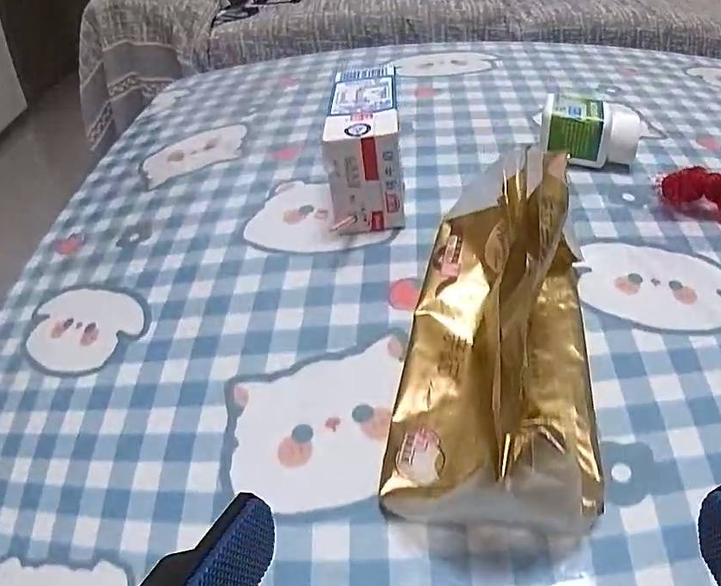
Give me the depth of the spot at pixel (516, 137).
The z-distance from the camera to the spot at pixel (516, 137) is 38.6 centimetres.
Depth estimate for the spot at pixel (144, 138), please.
From the look of it, the spot at pixel (144, 138) is 50.1 centimetres from the camera.
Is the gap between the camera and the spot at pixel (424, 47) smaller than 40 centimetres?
No
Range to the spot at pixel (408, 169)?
Measured from the camera, the spot at pixel (408, 169) is 36.7 centimetres away.
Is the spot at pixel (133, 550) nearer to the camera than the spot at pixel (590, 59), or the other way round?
From the camera's viewpoint, the closer of the spot at pixel (590, 59) and the spot at pixel (133, 550) is the spot at pixel (133, 550).
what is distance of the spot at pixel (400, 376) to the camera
The camera sees the spot at pixel (400, 376) at a depth of 23.9 centimetres.
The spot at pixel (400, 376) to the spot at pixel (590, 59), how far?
Going straight from the spot at pixel (400, 376) to the spot at pixel (590, 59) covers 46.8 centimetres.
